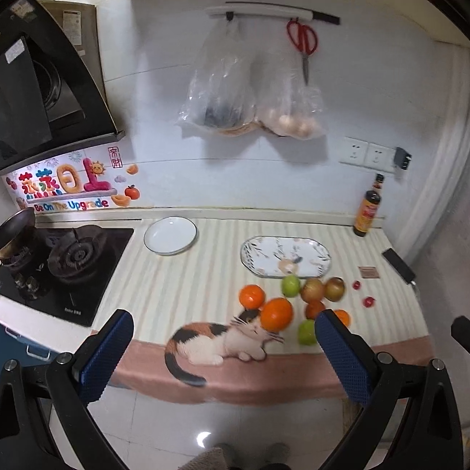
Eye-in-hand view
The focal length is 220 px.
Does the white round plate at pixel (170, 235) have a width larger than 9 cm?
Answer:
Yes
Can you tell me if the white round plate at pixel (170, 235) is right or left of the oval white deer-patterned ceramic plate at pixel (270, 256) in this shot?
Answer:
left
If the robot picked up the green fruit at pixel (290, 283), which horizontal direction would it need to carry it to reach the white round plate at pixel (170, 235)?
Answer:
left
